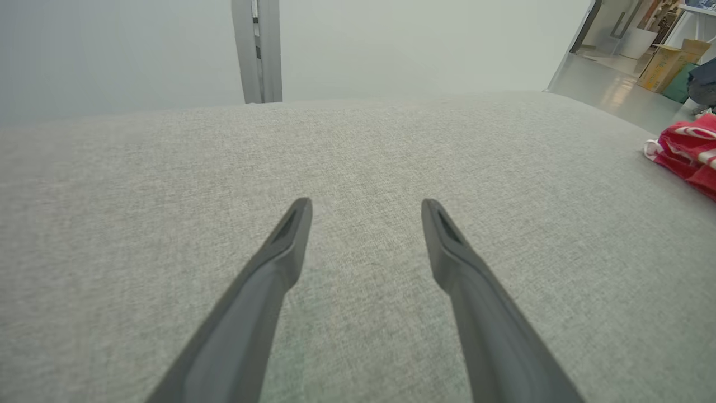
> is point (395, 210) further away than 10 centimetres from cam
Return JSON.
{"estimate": true}
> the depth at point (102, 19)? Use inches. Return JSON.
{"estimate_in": 14.5}
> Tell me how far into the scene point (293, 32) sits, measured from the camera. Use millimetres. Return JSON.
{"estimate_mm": 496}
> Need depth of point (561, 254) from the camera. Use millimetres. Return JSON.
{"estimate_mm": 154}
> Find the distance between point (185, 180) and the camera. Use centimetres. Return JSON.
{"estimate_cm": 16.1}
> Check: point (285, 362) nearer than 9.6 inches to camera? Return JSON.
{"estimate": true}
